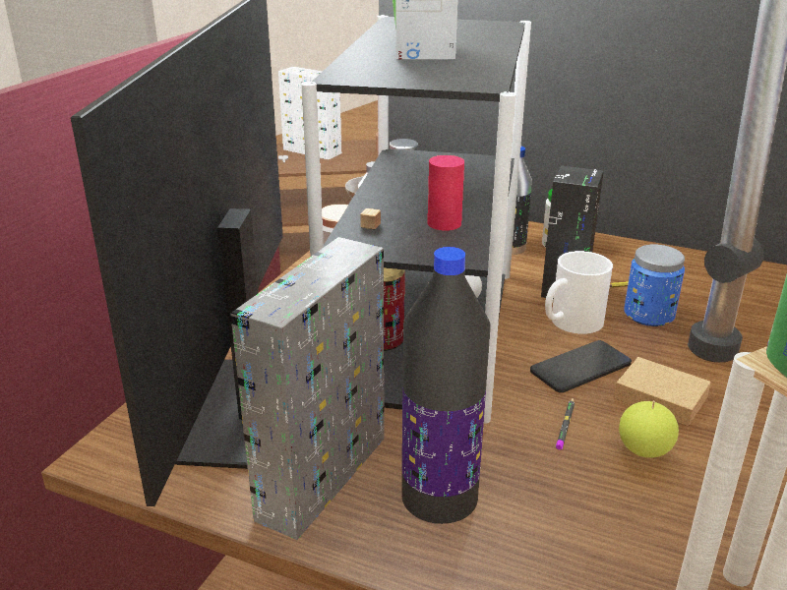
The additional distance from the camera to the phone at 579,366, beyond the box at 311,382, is 33.5 cm.
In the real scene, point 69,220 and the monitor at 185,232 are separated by 57.3 cm, point to point.
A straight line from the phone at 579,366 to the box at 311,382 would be 48.4 cm long.
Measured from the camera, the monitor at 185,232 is 79.9 cm away.
